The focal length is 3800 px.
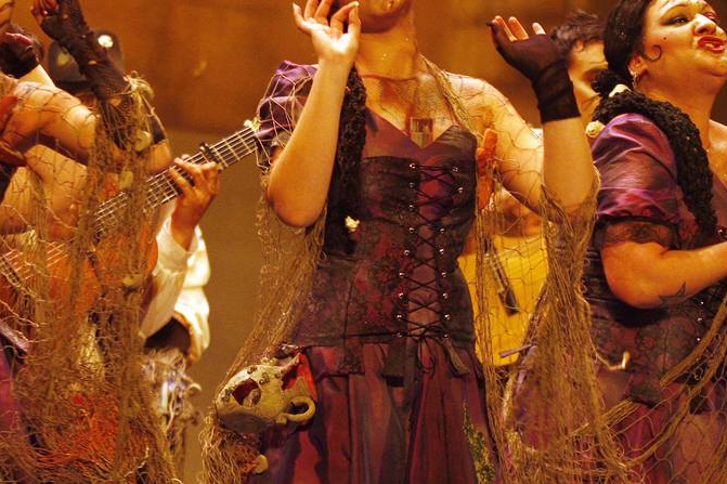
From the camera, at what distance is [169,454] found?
722cm

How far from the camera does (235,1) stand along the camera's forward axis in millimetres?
12379

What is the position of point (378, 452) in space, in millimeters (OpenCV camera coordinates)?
(26, 360, 6525)

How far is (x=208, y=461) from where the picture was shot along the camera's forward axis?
6.82 m

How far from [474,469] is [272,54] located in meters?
5.98

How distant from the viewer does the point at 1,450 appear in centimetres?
660

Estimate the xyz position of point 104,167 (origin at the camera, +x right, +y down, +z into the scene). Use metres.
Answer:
(-0.45, -0.13, 6.64)

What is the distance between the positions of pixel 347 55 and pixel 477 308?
1.06 metres

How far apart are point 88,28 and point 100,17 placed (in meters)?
5.42

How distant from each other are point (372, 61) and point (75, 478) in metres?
0.98

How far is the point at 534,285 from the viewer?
966cm

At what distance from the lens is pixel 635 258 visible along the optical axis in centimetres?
711

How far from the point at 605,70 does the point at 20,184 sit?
1.32m

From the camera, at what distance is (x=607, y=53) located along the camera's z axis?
797cm

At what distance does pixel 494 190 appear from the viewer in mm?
7350

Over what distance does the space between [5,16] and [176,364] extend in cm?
341

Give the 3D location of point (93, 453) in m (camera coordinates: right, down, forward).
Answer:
(-0.48, 0.38, 6.77)

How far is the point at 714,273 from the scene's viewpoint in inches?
277

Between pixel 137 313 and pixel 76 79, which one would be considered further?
pixel 76 79

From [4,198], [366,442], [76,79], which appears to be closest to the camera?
[366,442]

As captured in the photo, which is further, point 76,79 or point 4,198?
point 76,79

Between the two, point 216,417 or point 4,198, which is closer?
point 216,417

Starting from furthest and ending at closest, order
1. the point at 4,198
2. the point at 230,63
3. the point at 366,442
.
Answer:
the point at 230,63
the point at 4,198
the point at 366,442
